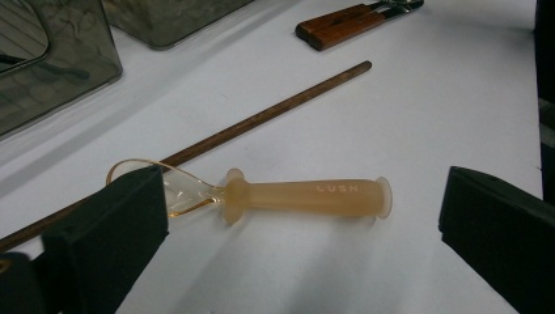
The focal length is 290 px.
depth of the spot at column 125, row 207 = 67mm
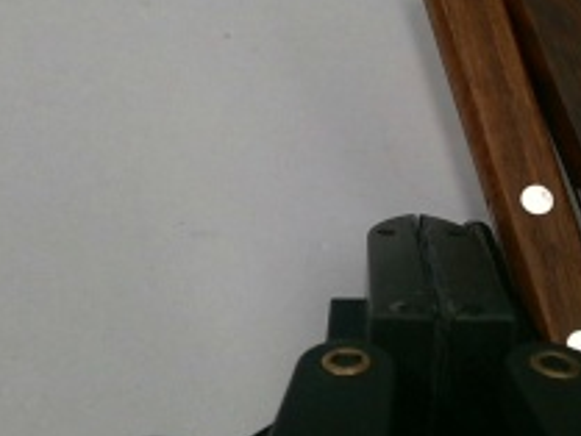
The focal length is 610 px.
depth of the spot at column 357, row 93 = 128mm
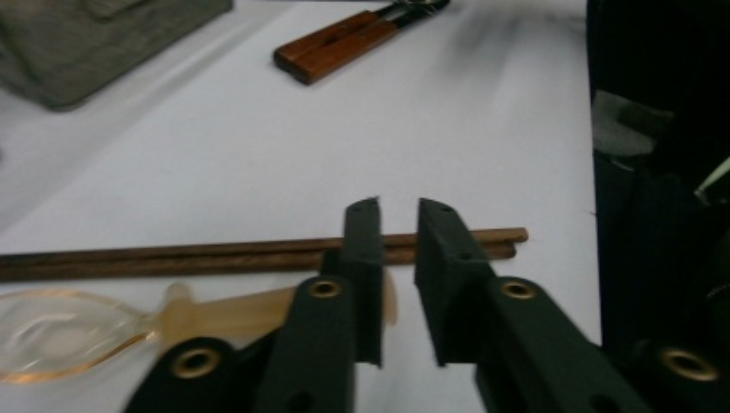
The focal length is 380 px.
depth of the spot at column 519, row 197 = 198mm
